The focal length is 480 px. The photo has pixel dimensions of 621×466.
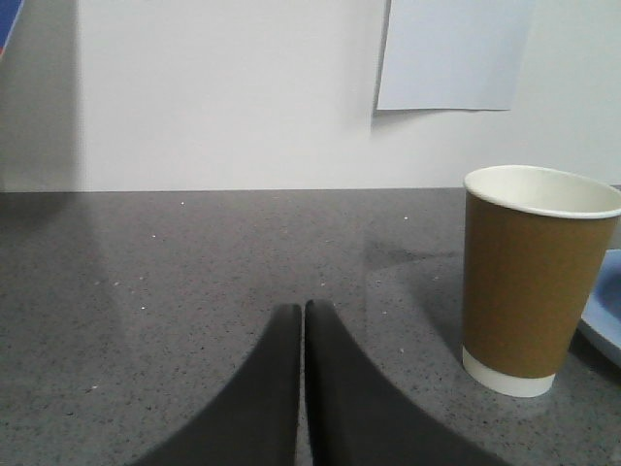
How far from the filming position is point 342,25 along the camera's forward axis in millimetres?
614

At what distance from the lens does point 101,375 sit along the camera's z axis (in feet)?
1.03

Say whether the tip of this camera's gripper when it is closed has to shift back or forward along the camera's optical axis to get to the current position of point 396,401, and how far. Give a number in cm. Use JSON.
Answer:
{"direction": "back", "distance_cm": 4.7}

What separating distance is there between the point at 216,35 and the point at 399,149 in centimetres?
29.2

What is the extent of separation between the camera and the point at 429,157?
691mm

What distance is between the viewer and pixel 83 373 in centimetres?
31.4

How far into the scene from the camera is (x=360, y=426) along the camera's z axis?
0.217 ft

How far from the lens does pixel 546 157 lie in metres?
0.71

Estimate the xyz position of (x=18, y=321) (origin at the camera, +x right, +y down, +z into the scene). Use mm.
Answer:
(-215, 85, 367)

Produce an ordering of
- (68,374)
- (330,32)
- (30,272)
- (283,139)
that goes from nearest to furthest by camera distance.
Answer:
(68,374) → (30,272) → (330,32) → (283,139)

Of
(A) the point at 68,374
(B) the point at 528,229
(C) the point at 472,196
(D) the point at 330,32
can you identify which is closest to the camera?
(B) the point at 528,229

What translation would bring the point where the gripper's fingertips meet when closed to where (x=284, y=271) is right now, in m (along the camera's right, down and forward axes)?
(-0.014, 0.027, 0.332)

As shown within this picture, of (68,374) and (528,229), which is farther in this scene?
(68,374)

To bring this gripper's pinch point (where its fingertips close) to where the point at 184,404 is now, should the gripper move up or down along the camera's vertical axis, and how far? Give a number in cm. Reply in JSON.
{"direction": "down", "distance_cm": 8.7}

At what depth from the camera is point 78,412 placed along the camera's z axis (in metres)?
0.28

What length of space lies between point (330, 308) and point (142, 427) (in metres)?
0.22

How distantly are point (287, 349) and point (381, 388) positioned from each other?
0.066 feet

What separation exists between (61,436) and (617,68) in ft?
2.57

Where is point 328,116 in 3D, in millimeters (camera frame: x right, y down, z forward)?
(40, -132, 655)

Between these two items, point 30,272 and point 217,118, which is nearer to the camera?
point 30,272

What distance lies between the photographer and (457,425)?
10.95 inches

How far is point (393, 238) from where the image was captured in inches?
21.05

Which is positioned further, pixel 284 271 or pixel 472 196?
pixel 284 271

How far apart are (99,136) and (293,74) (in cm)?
27.0

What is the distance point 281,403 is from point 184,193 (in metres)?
0.61

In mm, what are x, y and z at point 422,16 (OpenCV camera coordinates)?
(156, -247, 608)

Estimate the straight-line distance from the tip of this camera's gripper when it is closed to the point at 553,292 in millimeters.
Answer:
205
